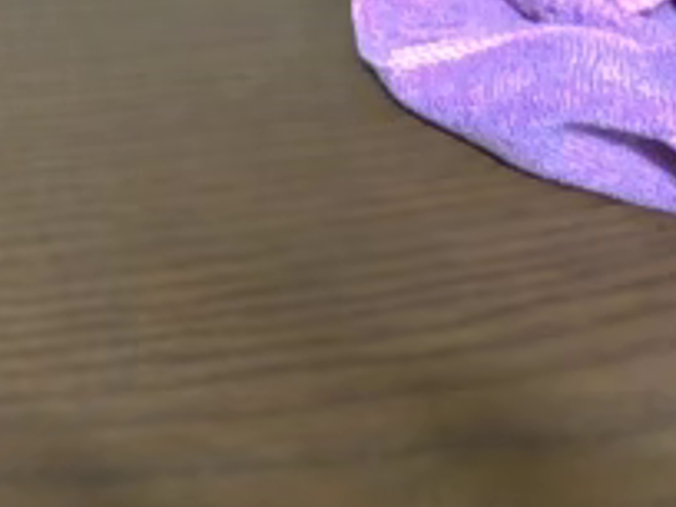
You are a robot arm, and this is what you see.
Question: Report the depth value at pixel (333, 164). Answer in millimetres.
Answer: 283

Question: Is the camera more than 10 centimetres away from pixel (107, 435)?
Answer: Yep

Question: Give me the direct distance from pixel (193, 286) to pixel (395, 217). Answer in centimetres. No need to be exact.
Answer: 5

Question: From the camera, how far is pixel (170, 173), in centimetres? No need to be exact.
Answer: 27

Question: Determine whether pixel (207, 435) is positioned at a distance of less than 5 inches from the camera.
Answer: Nope

